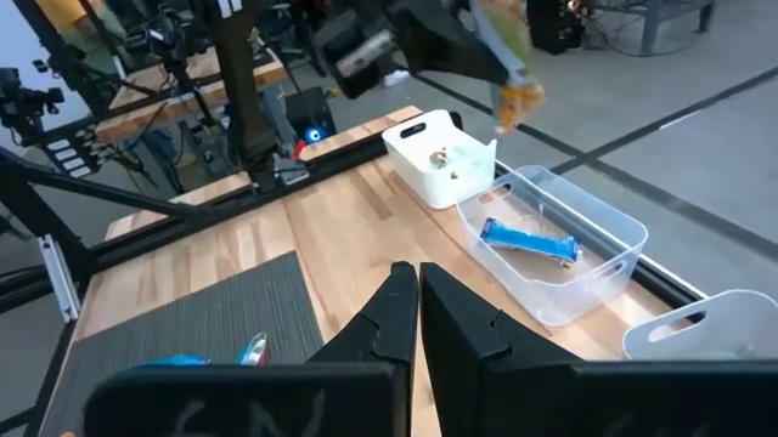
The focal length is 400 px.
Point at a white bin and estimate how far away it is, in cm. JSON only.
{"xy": [533, 200], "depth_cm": 59.9}
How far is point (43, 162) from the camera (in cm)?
155.9
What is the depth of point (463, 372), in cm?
6.9
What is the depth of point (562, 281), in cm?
48.7
